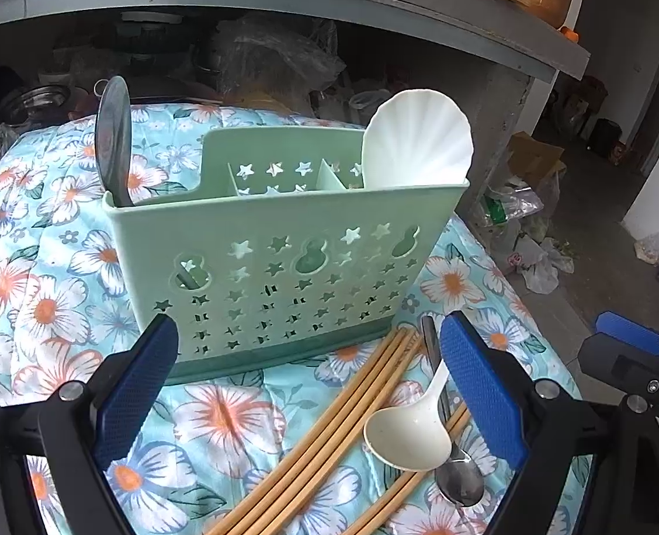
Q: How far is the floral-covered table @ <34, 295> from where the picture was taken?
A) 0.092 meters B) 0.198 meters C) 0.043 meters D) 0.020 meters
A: B
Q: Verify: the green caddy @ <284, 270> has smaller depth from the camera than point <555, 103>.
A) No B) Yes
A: B
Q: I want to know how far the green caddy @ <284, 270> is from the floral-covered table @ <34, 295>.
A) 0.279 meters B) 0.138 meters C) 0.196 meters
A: C
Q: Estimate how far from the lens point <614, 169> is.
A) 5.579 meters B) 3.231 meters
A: B
